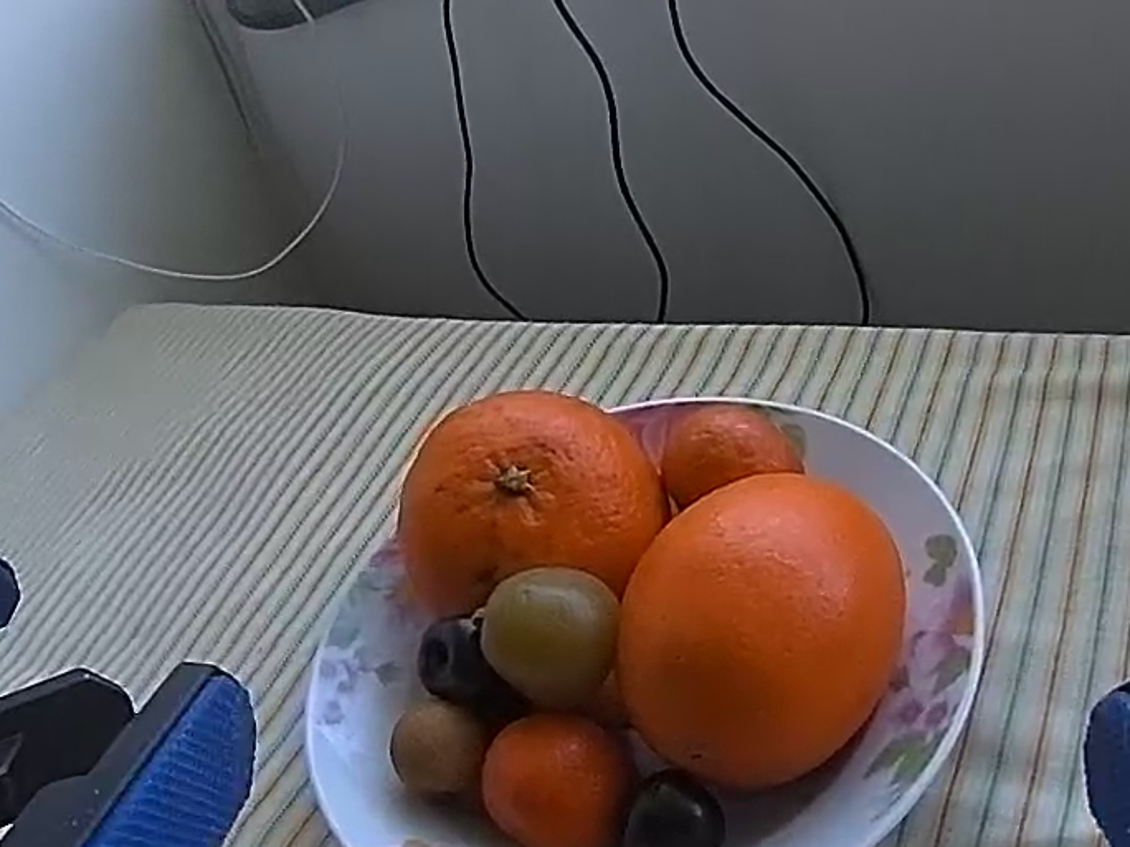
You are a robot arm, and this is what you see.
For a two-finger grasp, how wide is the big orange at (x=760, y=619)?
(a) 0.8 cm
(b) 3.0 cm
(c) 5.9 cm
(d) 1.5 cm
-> c
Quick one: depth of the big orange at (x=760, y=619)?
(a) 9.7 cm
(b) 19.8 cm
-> b
